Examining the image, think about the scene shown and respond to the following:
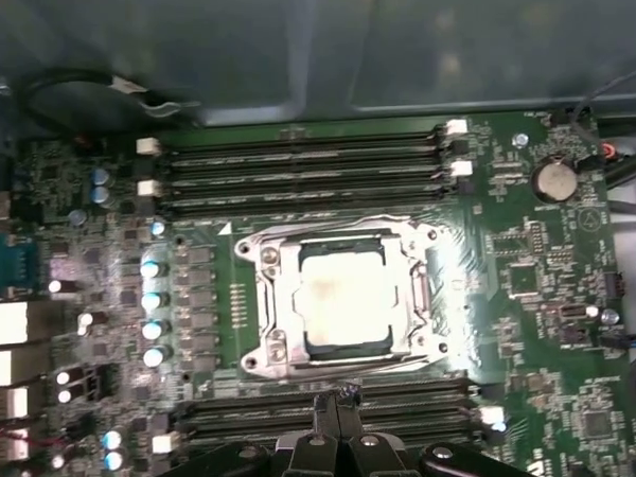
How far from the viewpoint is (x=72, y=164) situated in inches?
8.27

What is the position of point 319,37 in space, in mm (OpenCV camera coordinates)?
(1, -72, 151)

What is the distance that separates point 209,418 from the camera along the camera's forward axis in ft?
0.65

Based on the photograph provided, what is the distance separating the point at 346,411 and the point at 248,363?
80 millimetres

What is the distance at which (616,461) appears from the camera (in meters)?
0.21

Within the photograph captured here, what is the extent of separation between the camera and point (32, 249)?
20.2cm

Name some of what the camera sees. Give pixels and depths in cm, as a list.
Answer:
- cpu (341,298): 20.1 cm
- metal-framed socket (265,304): 20.4 cm

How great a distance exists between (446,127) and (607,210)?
0.328ft

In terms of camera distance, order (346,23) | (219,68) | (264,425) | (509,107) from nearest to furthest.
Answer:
(346,23)
(219,68)
(264,425)
(509,107)

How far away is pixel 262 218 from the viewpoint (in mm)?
212

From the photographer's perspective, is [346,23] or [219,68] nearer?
[346,23]

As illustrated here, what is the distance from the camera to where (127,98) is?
7.13 inches

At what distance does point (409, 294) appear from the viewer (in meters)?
0.20

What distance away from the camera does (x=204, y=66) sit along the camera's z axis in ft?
0.55

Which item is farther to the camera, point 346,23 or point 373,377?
point 373,377

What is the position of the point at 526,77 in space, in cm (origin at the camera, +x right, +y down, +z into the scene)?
(9.5, -7.3, 19.3)

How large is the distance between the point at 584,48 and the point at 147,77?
17.8cm

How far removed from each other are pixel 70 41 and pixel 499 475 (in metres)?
0.18
